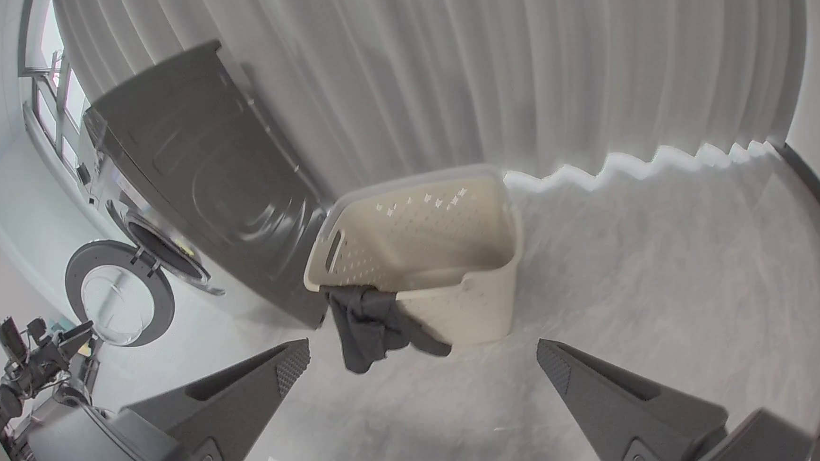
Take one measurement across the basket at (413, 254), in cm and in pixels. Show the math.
Physical size ~ 38.0 cm
Opposite edges: (400, 179), (430, 353)
Size in pixels = sqrt((430 - 400)**2 + (353 - 179)**2) = 177 px
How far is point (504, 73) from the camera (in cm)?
60.5
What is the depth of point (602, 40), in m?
0.460
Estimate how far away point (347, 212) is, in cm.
56.1
